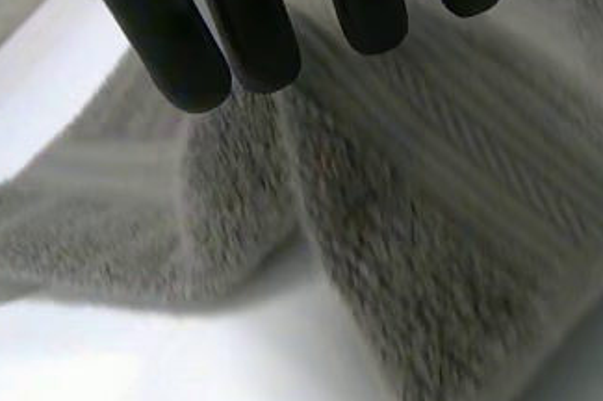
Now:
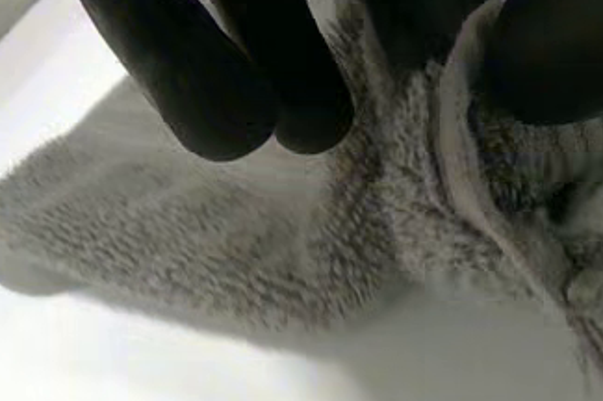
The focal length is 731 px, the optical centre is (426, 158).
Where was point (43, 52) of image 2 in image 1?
out of view
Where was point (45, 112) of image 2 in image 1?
out of view
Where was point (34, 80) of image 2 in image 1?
out of view
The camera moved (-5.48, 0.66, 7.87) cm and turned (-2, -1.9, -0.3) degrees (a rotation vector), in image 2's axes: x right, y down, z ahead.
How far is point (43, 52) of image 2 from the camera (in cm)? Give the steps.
Match in image 1: out of view, so can't triangulate
Estimated depth ≈ 48.3 cm
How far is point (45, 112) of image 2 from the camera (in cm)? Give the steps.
Match in image 1: out of view, so can't triangulate
Estimated depth ≈ 40.3 cm
